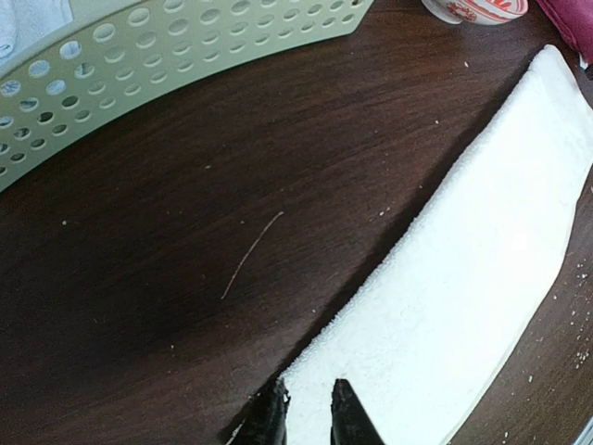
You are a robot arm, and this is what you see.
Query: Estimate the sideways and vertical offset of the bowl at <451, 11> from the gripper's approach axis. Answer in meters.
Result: right by 0.113, up by 0.168
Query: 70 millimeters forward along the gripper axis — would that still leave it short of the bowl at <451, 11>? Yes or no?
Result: yes
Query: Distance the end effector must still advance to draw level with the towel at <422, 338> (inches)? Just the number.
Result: 2.6
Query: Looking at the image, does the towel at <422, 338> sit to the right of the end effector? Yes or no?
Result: yes
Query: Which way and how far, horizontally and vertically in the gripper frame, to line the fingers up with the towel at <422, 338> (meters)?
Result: right by 0.069, down by 0.041
